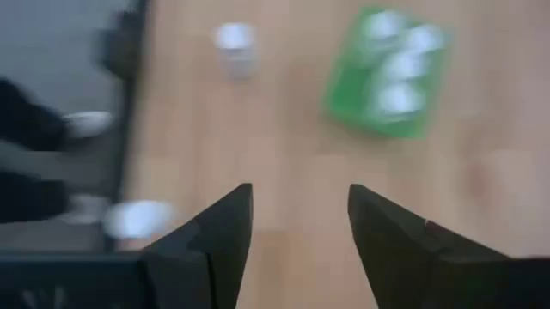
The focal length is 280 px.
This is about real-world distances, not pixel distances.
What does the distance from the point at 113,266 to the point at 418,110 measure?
14.00 inches

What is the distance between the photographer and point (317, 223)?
34.6 centimetres

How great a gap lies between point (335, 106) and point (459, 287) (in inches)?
13.29

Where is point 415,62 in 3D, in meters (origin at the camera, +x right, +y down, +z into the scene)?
(0.161, -0.106, 0.316)

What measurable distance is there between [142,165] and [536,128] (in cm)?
53.3

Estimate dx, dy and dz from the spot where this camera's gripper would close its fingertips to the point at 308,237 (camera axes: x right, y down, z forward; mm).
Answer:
(31, 83, 233)

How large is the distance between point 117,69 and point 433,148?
0.421 meters

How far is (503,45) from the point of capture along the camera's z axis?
1.334 ft

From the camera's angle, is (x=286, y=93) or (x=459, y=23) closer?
(x=286, y=93)

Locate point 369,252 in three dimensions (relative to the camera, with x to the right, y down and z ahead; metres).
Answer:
(0.029, 0.030, 0.084)

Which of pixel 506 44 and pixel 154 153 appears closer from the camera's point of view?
pixel 154 153

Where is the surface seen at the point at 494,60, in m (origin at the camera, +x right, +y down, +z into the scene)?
(0.321, -0.137, 0.401)

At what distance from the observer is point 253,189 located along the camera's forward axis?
353 mm

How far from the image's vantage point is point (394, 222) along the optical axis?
71mm

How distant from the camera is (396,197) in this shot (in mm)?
355

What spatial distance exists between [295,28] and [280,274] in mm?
335

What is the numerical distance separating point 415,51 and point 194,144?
0.951 feet

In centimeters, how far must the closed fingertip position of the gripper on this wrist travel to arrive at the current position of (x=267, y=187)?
24.6

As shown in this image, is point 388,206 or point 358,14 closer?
point 388,206

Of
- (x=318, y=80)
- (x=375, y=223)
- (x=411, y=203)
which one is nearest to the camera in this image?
(x=375, y=223)

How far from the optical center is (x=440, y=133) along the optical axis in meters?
0.375

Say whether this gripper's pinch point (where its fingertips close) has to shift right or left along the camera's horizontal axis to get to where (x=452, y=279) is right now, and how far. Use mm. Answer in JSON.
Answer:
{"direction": "right", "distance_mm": 21}

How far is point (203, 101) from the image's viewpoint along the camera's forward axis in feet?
1.235

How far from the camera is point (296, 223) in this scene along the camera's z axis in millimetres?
345

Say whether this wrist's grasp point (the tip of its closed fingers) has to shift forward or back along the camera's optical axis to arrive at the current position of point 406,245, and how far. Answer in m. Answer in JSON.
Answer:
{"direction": "back", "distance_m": 0.045}

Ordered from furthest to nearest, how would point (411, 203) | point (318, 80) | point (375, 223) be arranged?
point (318, 80) → point (411, 203) → point (375, 223)

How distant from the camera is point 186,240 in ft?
0.208
